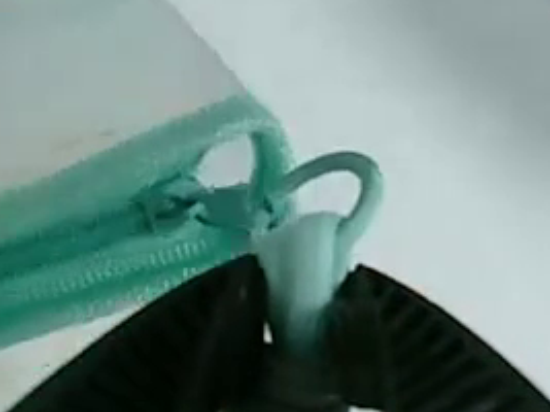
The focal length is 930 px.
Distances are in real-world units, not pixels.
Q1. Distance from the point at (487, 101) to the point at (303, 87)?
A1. 9.9 centimeters

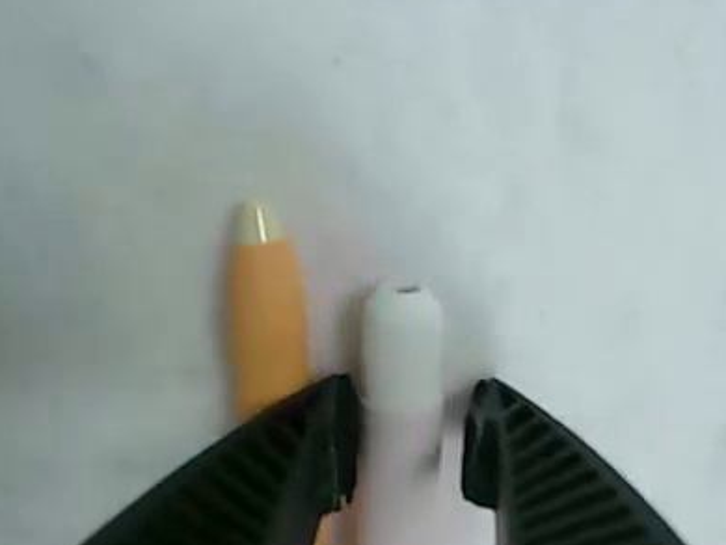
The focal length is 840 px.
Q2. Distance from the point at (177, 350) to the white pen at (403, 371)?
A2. 3.5 centimeters

